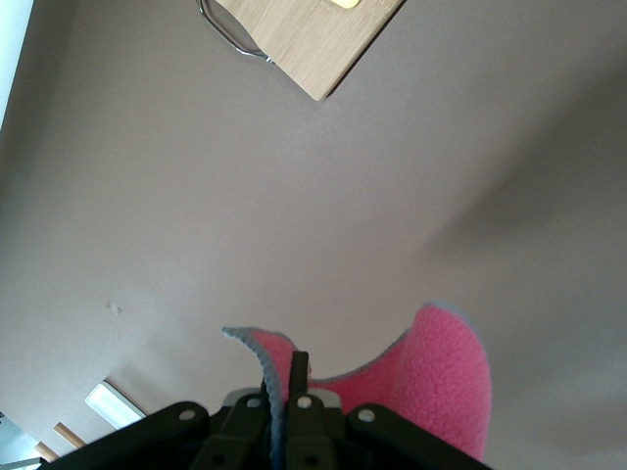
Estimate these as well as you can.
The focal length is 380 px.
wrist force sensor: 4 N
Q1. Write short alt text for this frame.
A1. Black robot gripper at a pink cloth with grey trim on a plain grey-beige surface.

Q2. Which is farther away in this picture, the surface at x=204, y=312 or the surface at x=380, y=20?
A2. The surface at x=204, y=312

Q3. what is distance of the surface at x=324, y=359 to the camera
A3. About 53 cm

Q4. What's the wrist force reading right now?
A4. The wrist force sensor reads 4 N.

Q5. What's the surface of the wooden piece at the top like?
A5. It's light wood with a visible fine grain.

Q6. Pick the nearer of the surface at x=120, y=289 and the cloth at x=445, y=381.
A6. The cloth at x=445, y=381

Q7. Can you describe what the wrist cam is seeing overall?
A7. The view is mostly a plain grey-beige surface with soft shadows. A black gripper at the bottom is at a fuzzy pink cloth with grey edging, and part of a wooden board with a metal handle shows at the top. A few partly visible items, including a white block-like object, sit in the lower left.

